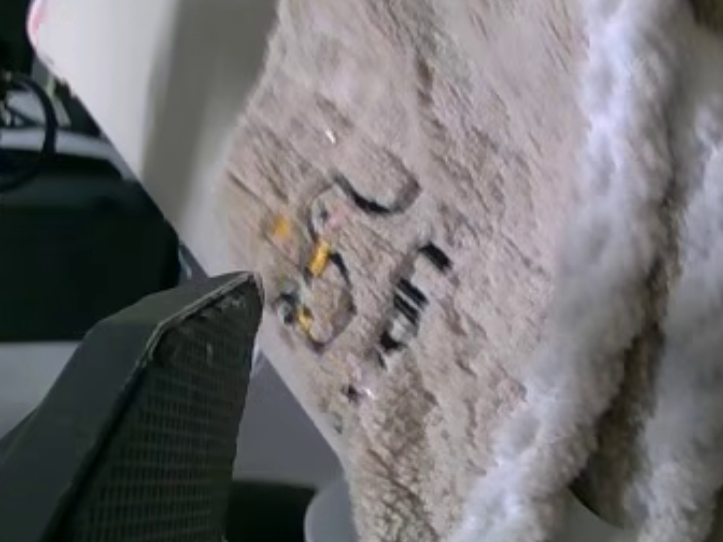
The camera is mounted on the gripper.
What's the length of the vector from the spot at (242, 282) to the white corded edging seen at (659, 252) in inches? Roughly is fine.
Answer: about 2 inches
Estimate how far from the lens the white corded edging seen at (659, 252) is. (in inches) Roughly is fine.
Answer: about 3 inches
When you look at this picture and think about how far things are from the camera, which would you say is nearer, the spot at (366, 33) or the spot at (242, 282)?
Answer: the spot at (242, 282)
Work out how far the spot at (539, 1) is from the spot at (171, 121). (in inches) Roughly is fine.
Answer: about 12 inches
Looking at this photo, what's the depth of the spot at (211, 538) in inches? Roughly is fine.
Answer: about 3 inches
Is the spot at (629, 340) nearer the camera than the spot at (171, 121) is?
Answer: yes
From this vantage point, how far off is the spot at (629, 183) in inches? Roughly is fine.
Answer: about 3 inches
